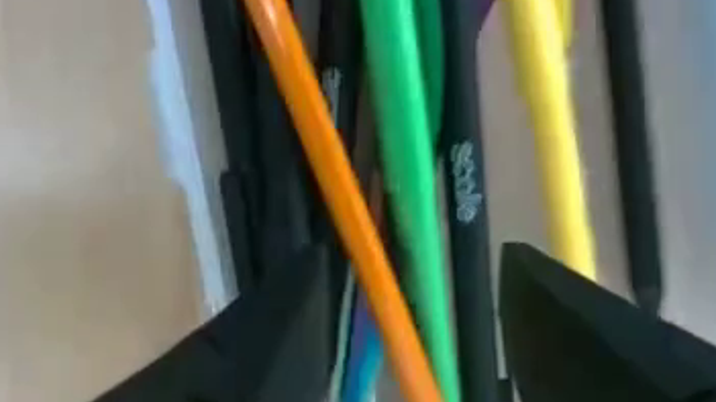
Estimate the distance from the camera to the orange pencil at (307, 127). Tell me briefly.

Maybe 129 mm.

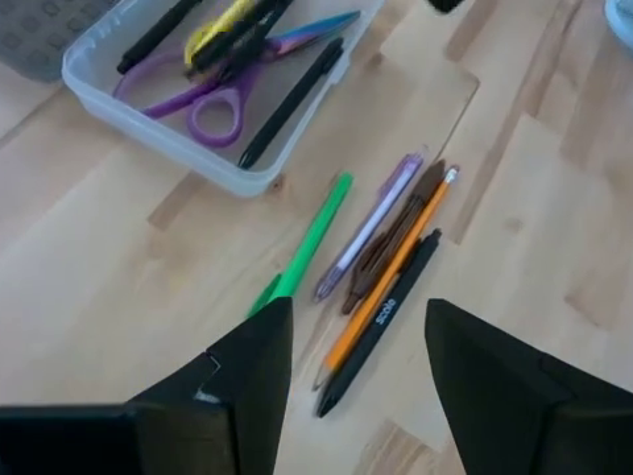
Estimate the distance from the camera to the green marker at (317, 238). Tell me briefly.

Maybe 288 mm.

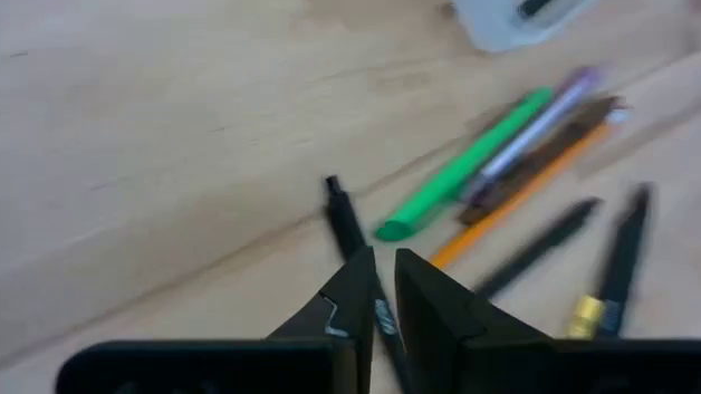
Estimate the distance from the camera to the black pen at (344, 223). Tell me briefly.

Maybe 196 mm.

